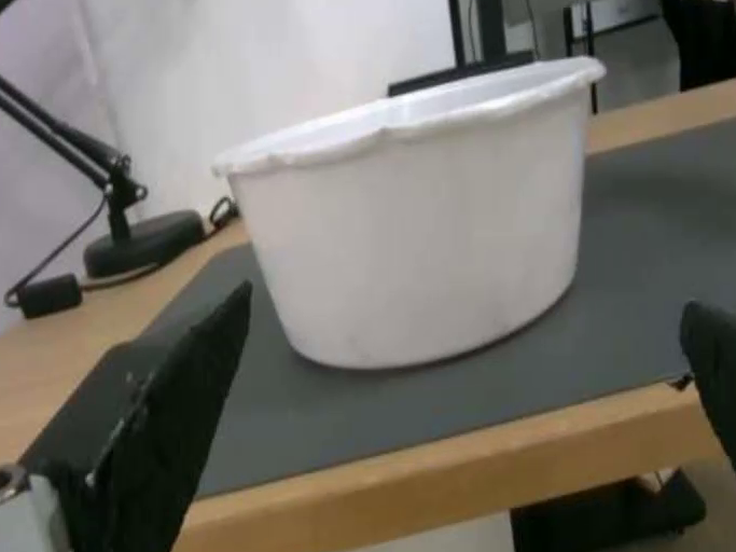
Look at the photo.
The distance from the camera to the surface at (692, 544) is 104.6 centimeters.
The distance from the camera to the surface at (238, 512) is 22.9 centimeters.
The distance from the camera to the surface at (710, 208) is 34.8 centimeters.
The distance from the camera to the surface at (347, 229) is 24.6 centimeters.
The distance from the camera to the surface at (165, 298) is 50.8 centimeters.
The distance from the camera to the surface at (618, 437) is 20.9 centimeters.
